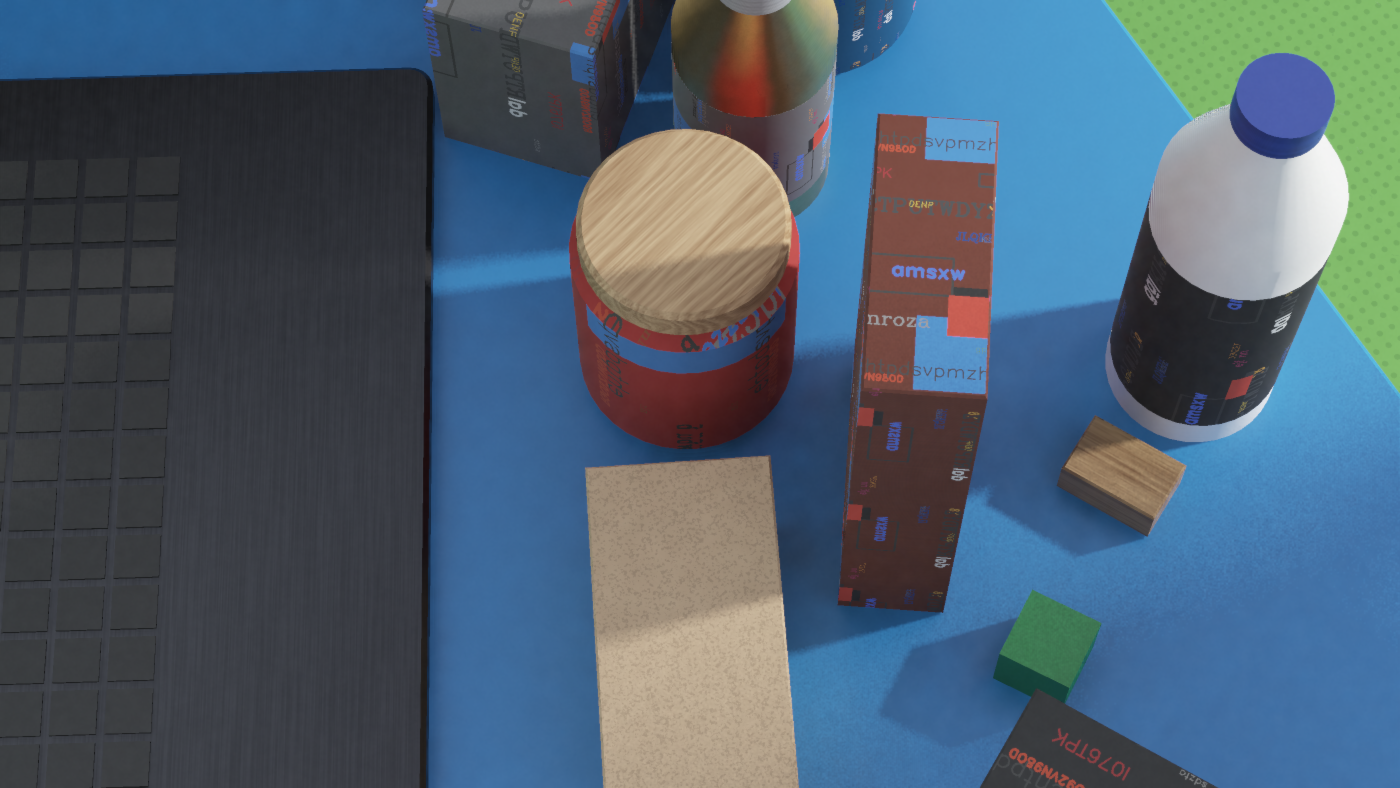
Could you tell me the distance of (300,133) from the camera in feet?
3.55

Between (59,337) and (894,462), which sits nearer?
(894,462)

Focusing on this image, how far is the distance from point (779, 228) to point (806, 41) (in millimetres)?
72

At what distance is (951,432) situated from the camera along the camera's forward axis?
870 millimetres

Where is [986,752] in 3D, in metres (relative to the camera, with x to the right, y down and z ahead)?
(0.099, 0.124, 0.995)

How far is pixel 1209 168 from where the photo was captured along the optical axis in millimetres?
904

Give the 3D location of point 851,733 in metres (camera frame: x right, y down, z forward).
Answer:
(0.053, 0.118, 0.998)

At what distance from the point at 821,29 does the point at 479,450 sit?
197mm

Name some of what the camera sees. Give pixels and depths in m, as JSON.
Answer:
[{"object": "bottle", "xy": [1229, 255], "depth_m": 0.915}]

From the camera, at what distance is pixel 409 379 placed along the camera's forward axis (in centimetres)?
104.1

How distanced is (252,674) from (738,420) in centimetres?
19.2

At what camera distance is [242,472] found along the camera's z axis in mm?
1027

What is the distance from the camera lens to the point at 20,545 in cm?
101.5

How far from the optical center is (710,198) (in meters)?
0.96

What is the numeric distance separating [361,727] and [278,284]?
174 mm

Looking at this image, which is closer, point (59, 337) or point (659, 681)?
point (659, 681)

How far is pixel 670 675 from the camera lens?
0.94 m
